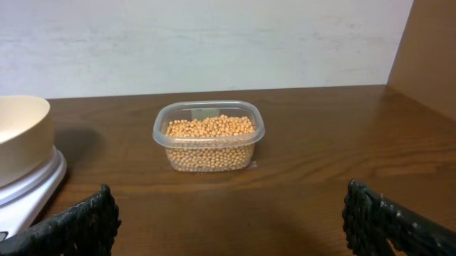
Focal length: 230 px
Hit the scale @ (26, 194) sideways toward the farthest side edge of the frame. Which way is that, right or left? -> right
Looking at this photo's reflection in a mirror, which side of the picture is the bowl @ (33, 144) on, right or left? -> right
